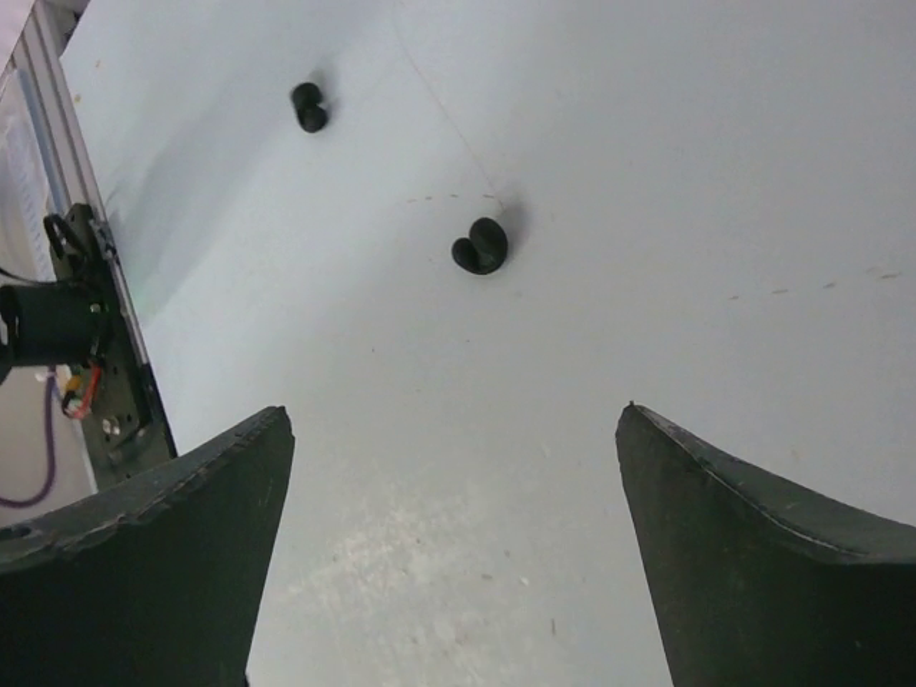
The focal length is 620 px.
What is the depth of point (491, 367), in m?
0.283
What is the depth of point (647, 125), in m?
0.238
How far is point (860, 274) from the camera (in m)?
0.199
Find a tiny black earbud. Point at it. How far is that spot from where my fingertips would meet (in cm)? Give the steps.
Where the fingertips would meet: pixel (455, 417), depth ≈ 14.9 cm
Tiny black earbud: pixel (480, 251), depth ≈ 27.3 cm
Ahead = object depth - fingertip depth = 27.3 - 14.9 = 12.4 cm
Right of the fingertips ≈ 1.1 cm
Down from the fingertips ≈ -5.9 cm
Distance = √(ahead² + right² + down²) = √(12.4² + 1.1² + (-5.9)²) = 13.8 cm
